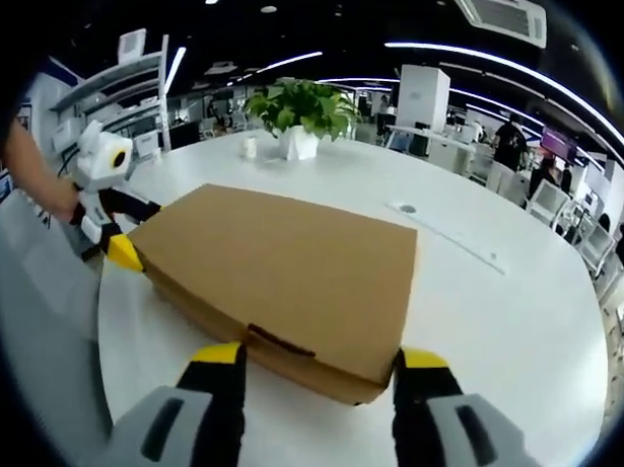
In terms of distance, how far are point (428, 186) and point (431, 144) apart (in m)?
2.660

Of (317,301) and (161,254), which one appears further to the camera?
(161,254)

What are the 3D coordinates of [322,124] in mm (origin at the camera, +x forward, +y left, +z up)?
(609, -29, 345)

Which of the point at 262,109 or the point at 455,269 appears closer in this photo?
the point at 455,269

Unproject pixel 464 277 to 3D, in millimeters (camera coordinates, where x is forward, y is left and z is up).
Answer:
(257, -228, -62)

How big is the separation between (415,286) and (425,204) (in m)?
0.288

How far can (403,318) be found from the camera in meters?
0.101

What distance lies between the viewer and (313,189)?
1.622ft

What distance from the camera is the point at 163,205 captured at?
0.452 m

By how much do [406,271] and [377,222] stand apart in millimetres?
60

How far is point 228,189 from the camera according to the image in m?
0.242

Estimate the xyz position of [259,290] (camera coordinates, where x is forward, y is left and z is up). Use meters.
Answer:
(0.118, 0.031, -0.032)

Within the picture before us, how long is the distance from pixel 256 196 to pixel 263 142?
995mm

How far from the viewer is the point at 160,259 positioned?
139 mm

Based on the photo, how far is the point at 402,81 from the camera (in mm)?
4084

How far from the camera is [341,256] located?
142 millimetres

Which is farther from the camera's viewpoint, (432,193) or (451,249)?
(432,193)

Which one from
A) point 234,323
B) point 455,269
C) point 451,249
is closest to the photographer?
point 234,323

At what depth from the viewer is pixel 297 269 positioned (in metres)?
0.131

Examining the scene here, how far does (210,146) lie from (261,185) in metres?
0.904

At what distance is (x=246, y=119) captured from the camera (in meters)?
5.019

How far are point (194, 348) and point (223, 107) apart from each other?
7078 millimetres

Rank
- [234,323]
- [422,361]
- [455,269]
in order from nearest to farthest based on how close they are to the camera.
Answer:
[422,361]
[234,323]
[455,269]
